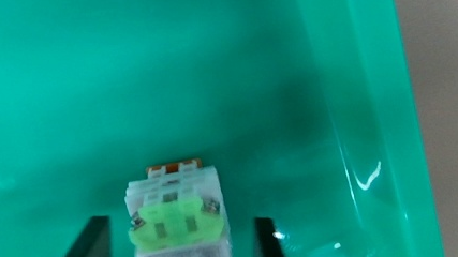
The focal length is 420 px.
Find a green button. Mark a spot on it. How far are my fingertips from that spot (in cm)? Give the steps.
Where the fingertips would meet: at (181, 238), depth ≈ 16.4 cm
Green button: at (174, 232), depth ≈ 15.7 cm
Ahead = object depth - fingertip depth = 15.7 - 16.4 = -0.7 cm
Right of the fingertips ≈ -0.2 cm
Down from the fingertips ≈ -0.5 cm
Distance = √(ahead² + right² + down²) = √((-0.7)² + (-0.2)² + (-0.5)²) = 0.9 cm
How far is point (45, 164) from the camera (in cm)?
17.7
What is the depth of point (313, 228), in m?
0.197
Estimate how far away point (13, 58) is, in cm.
16.2
